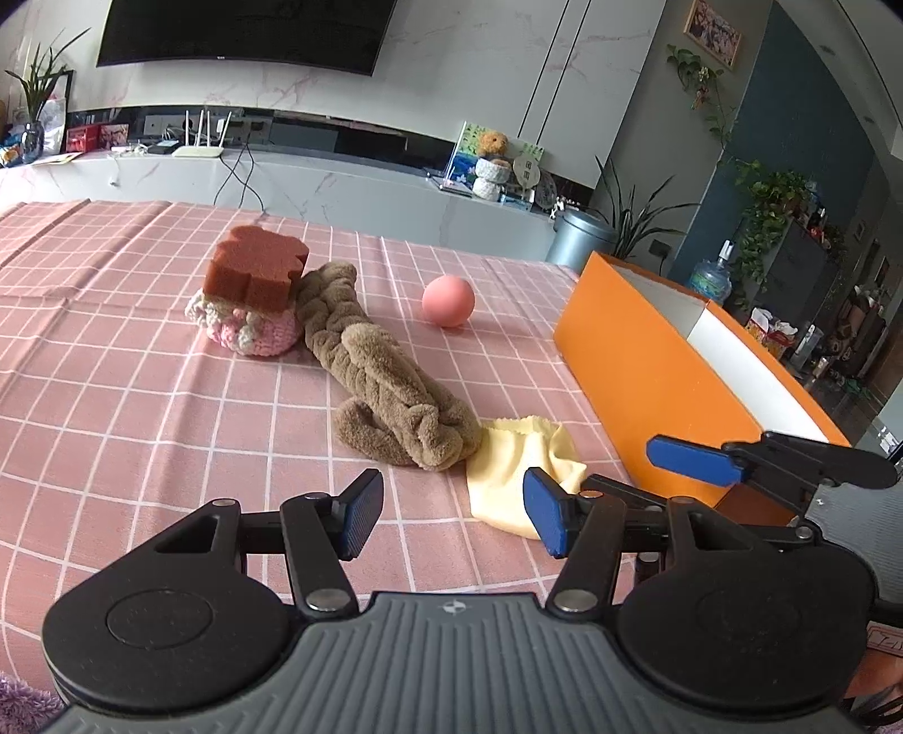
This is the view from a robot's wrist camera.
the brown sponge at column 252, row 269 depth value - 270 mm.
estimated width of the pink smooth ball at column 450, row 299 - 51 mm.
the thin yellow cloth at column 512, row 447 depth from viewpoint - 252 mm.
